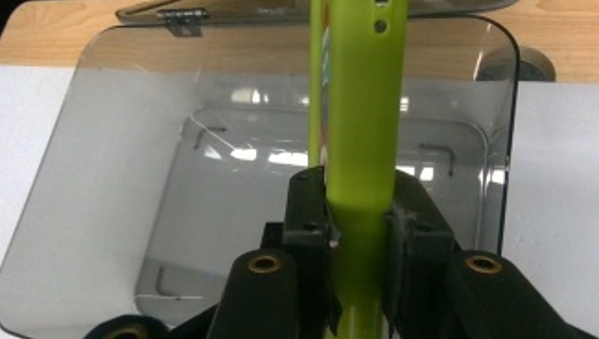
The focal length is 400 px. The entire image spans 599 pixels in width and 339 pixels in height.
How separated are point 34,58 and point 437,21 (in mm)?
447

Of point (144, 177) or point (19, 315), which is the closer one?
point (19, 315)

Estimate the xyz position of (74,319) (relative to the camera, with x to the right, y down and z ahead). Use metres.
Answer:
(-0.131, 0.088, 0.234)

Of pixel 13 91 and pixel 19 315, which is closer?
pixel 19 315

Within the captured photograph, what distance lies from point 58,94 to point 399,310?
40.8 cm

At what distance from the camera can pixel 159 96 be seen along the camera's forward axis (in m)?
0.299

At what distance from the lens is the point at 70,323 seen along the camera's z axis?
0.227 metres

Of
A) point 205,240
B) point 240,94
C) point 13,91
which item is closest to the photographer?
point 205,240

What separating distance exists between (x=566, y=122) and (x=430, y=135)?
7.7cm

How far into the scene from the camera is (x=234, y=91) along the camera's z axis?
31.6 cm

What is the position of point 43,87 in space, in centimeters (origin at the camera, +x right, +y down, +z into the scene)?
(-24.9, -8.0, 39.7)

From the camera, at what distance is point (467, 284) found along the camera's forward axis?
0.065 meters

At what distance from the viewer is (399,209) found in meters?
0.083

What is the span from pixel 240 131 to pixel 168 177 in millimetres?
67

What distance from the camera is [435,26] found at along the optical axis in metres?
0.179

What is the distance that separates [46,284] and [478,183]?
25.4cm

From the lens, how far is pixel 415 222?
0.253ft

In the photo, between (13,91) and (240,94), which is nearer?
(240,94)

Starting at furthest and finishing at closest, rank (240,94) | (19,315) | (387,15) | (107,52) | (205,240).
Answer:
1. (240,94)
2. (205,240)
3. (107,52)
4. (19,315)
5. (387,15)

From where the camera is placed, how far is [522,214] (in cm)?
22.1

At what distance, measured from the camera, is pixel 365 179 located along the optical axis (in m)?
0.082

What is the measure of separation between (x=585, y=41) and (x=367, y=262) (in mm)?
265

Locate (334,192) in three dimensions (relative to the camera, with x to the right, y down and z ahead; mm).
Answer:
(7, 5, 84)
